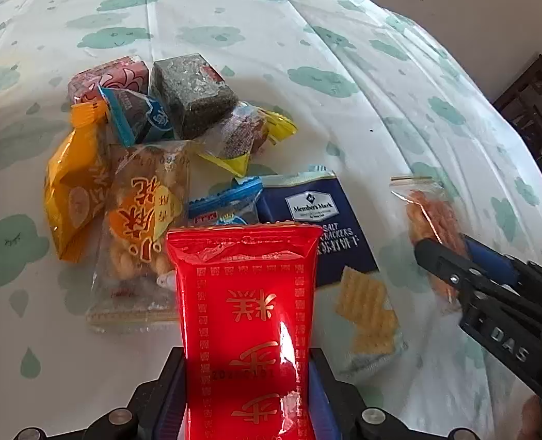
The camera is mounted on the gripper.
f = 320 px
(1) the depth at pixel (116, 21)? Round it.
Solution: 0.25 metres
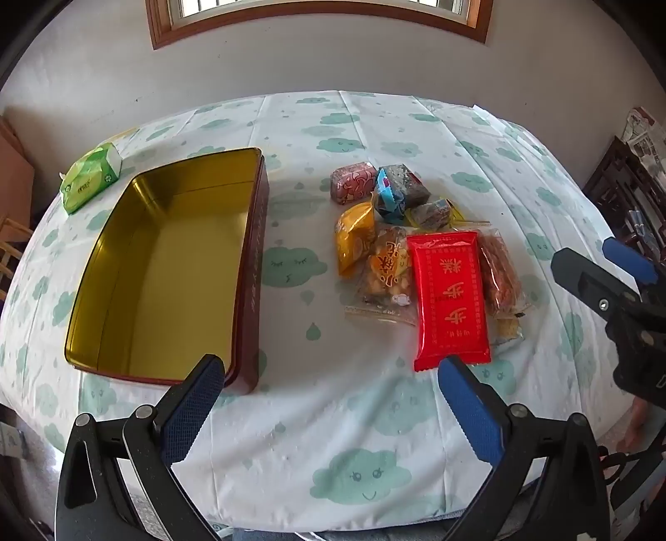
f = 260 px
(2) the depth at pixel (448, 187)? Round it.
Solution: 0.29 metres
